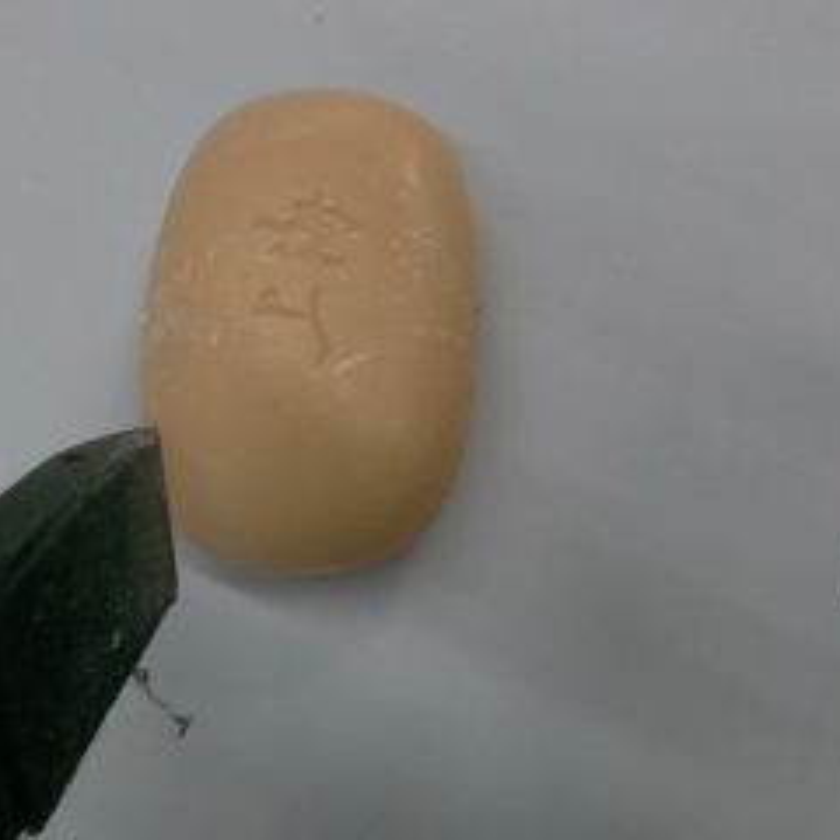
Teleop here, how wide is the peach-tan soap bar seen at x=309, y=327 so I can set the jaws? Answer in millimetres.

Best guess: 54 mm.

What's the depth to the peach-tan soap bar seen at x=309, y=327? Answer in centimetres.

11.9 cm or so.

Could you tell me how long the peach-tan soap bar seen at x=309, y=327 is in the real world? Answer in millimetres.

I make the peach-tan soap bar seen at x=309, y=327 about 84 mm.

